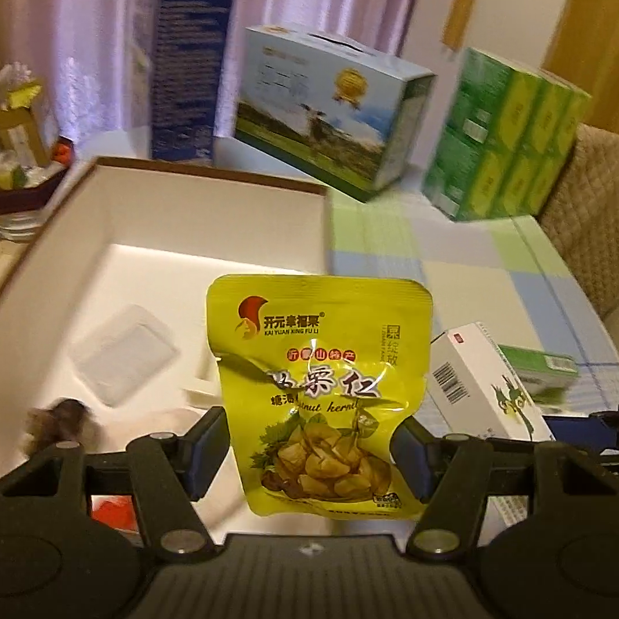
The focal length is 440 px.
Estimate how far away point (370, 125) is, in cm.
54.9
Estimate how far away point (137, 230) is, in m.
0.446
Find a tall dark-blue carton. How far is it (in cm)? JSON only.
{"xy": [181, 14], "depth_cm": 37.2}
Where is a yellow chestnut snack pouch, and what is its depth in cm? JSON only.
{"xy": [323, 362], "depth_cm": 14.3}
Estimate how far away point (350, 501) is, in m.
0.143
